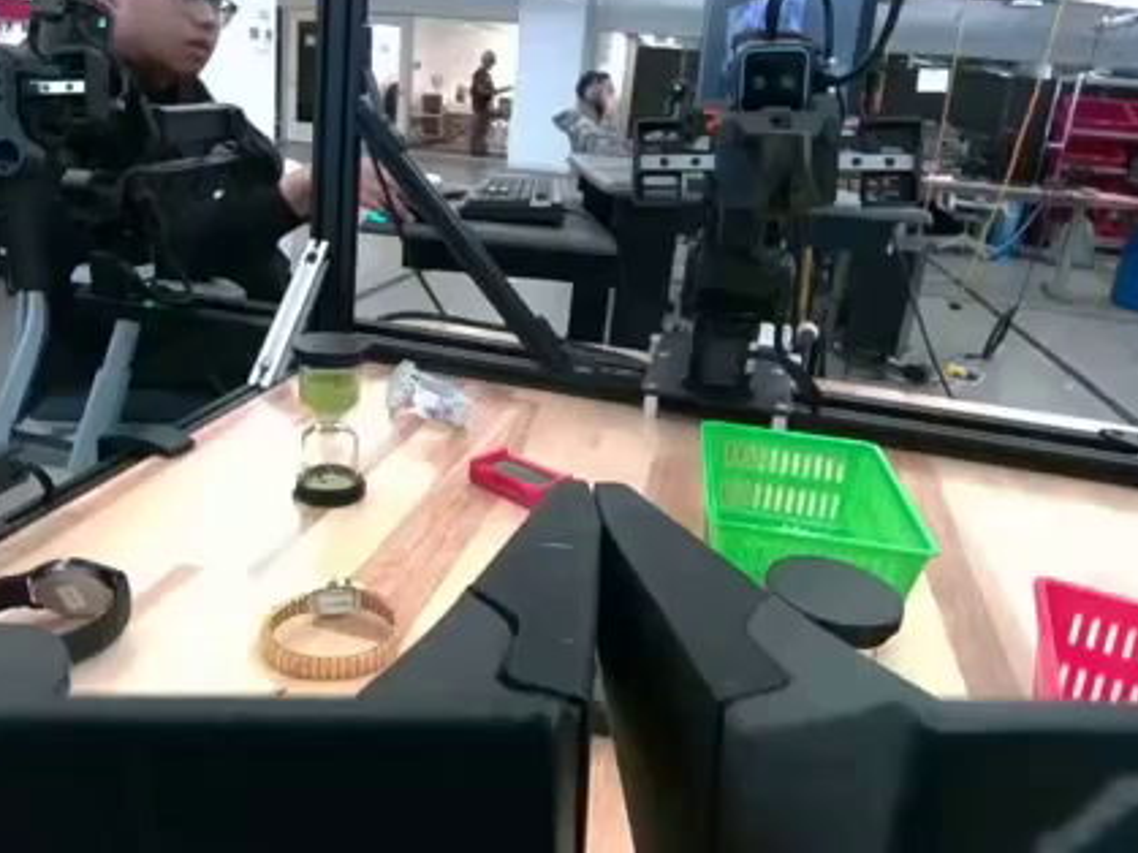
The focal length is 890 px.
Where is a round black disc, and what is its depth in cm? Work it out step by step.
Position in the image: (829, 590)
Opposite edges: (785, 559), (894, 632)
Size in pixels = √((894 − 785)² + (632 − 559)²) = 131 px
Physical size ≈ 4.5 cm
Distance = focal length × physical size / size in pixels = 890 × 4.5 / 131 = 30.6 cm
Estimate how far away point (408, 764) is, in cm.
3.6
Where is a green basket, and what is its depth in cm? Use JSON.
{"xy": [808, 495], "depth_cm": 57.4}
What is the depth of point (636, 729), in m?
0.081
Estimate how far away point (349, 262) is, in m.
0.823
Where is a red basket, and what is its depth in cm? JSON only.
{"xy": [1125, 653], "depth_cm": 40.0}
